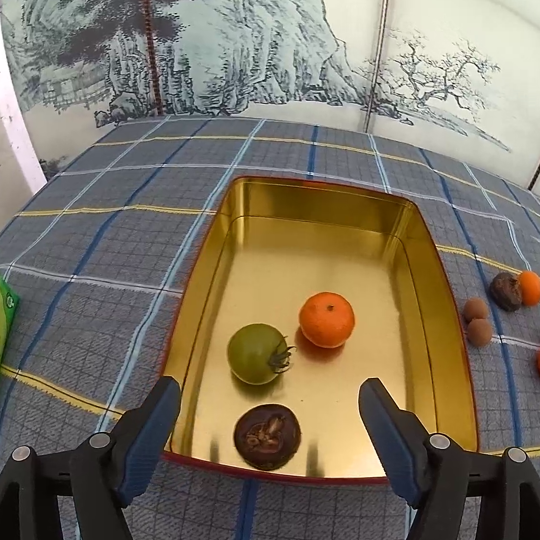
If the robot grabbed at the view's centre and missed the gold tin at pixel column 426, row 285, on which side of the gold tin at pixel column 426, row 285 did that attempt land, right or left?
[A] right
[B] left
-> [B] left
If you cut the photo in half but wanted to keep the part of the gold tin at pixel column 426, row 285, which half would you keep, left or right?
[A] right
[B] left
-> [A] right
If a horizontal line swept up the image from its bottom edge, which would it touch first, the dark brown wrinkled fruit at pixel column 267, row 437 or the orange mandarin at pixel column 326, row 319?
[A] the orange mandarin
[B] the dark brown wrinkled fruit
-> [B] the dark brown wrinkled fruit
